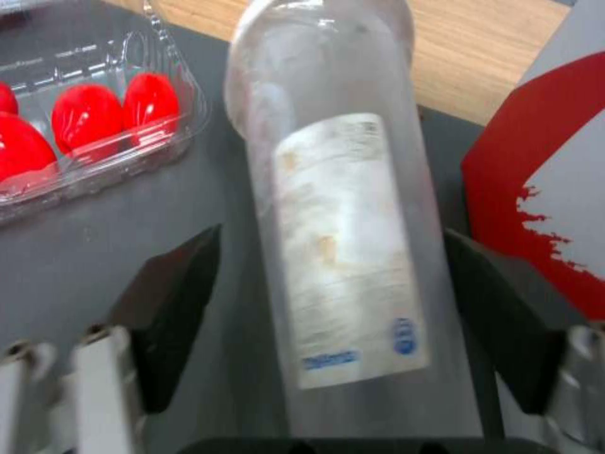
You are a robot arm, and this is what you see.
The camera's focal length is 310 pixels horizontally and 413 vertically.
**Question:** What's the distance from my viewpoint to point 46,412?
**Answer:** Somewhere near 6.7 centimeters.

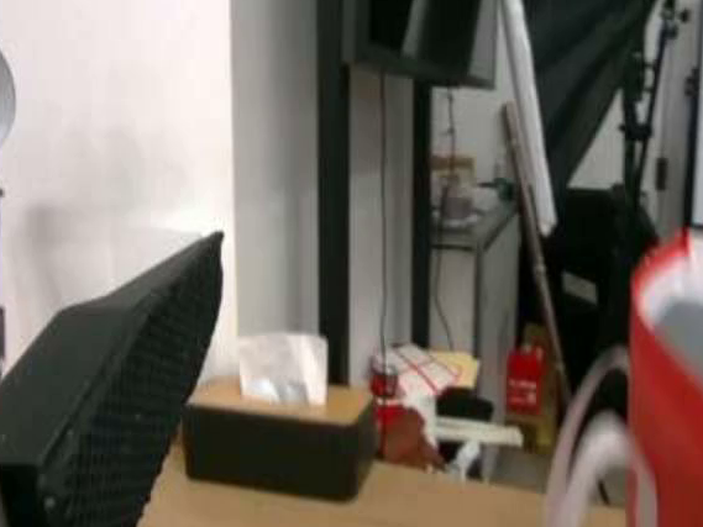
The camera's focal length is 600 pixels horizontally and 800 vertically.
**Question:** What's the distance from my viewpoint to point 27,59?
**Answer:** Somewhere near 94.6 centimeters.

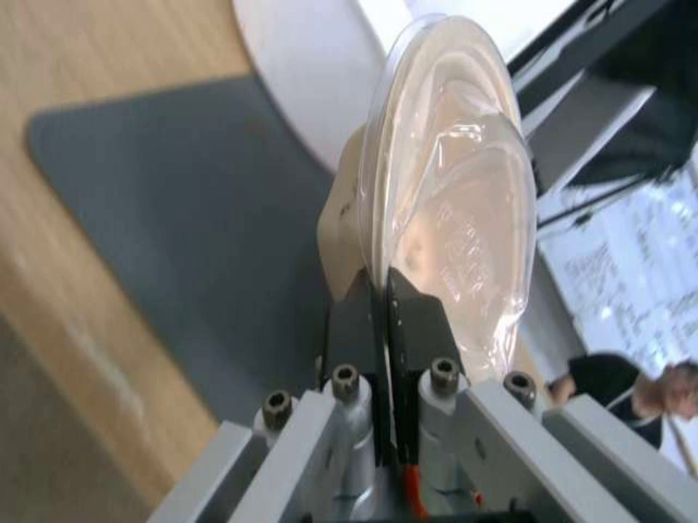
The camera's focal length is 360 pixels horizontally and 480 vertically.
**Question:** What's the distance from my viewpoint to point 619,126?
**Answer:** Somewhere near 102.3 centimeters.

